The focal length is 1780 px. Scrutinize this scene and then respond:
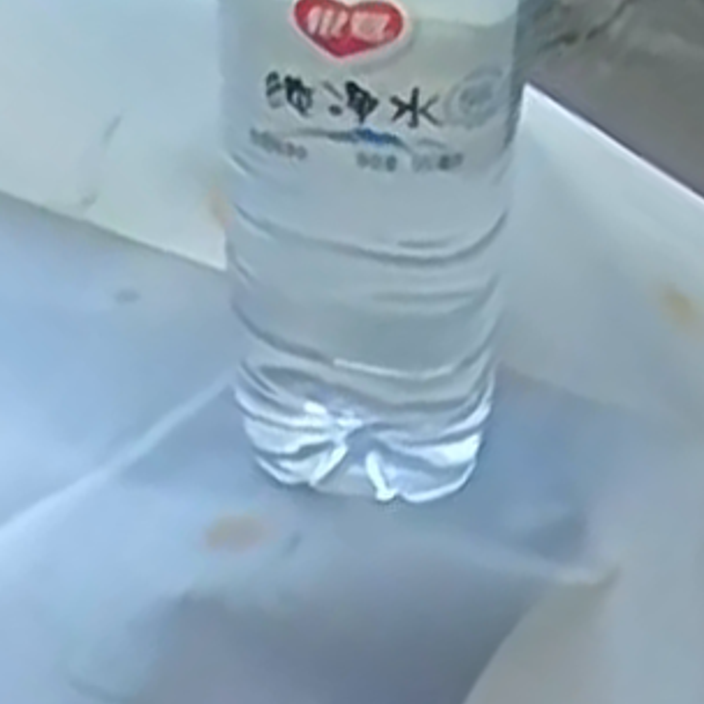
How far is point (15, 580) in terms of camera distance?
39.2 cm

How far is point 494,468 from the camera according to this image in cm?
43.0

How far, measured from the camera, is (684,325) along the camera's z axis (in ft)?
1.329

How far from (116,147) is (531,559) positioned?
6.05 inches

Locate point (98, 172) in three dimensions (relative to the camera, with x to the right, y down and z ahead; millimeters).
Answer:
(-68, -48, 472)

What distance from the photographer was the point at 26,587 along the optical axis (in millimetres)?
389

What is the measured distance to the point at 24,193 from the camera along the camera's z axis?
48.8cm

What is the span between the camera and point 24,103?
1.564 ft

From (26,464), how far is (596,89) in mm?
1214

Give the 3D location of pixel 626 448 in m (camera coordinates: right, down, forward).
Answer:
(0.062, 0.022, 0.409)

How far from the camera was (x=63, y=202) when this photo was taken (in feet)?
1.585

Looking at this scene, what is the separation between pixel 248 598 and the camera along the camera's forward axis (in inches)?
15.29

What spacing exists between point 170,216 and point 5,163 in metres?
0.054

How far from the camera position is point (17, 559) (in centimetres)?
39.9

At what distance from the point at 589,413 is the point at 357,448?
0.180 feet

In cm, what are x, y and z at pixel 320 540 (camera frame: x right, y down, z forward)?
(-0.7, 4.3, 40.9)

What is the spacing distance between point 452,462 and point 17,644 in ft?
0.375
